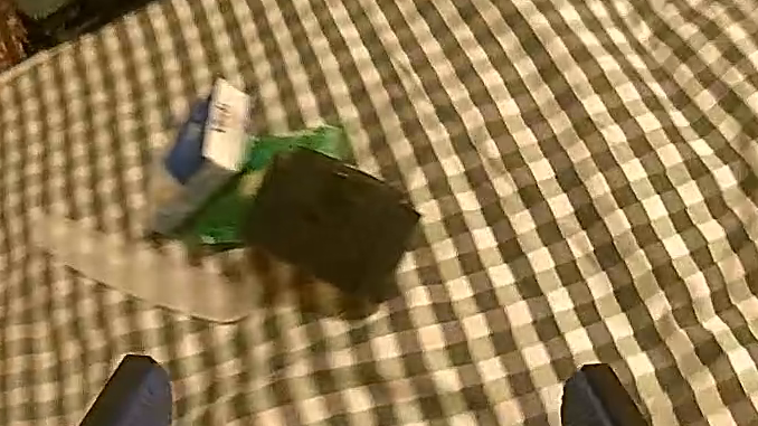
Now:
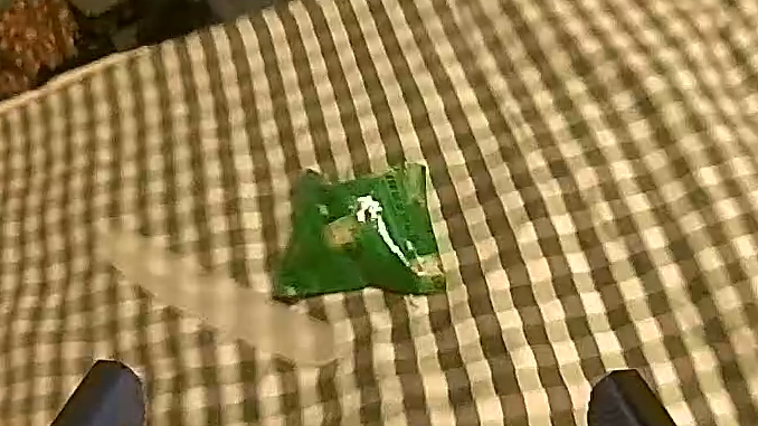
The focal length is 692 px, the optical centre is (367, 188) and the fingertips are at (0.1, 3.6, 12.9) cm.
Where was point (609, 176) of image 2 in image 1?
[496, 114]
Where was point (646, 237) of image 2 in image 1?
[535, 170]
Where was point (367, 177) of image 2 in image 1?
[268, 140]
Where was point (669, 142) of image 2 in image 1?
[554, 76]
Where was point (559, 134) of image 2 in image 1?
[446, 80]
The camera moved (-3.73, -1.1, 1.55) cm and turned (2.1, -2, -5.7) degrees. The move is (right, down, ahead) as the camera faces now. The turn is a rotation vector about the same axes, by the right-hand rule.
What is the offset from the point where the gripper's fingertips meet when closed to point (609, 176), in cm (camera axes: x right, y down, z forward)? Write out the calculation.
In image 1: (496, 114)
Lens distortion: too large to triangulate
Depth ≈ 31.1 cm
Right of the camera ≈ 11.4 cm
Down from the camera ≈ -0.6 cm
From the fingertips = (right, down, depth) - fingertips = (11.4, -0.6, 31.1) - (0.1, 3.6, 12.9) = (11.3, -4.2, 18.2) cm
Between the fingers? no
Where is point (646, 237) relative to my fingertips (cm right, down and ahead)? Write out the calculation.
In image 1: (535, 170)
Lens distortion: too large to triangulate
Depth ≈ 28.8 cm
Right of the camera ≈ 12.4 cm
Down from the camera ≈ 2.2 cm
From the fingertips = (right, down, depth) - fingertips = (12.4, 2.2, 28.8) - (0.1, 3.6, 12.9) = (12.3, -1.4, 15.9) cm
Between the fingers? no
